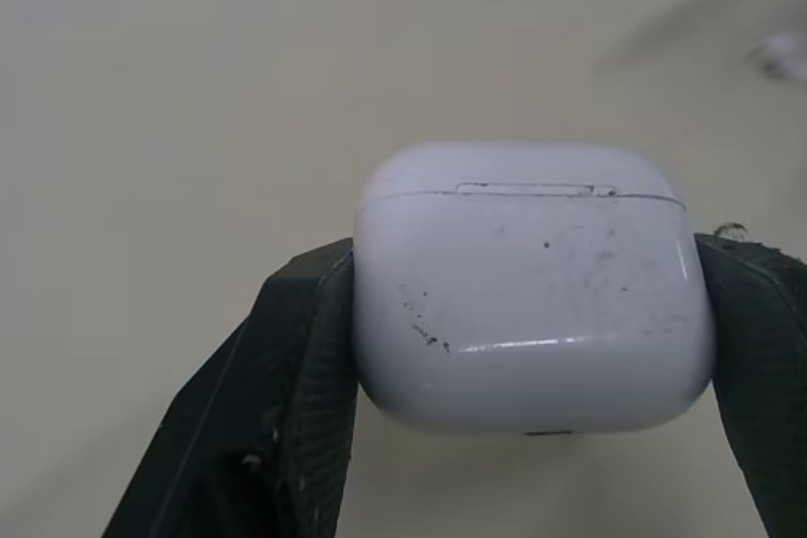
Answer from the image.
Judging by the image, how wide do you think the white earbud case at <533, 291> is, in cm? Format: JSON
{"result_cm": 4.7}

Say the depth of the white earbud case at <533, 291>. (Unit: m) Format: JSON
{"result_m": 0.082}

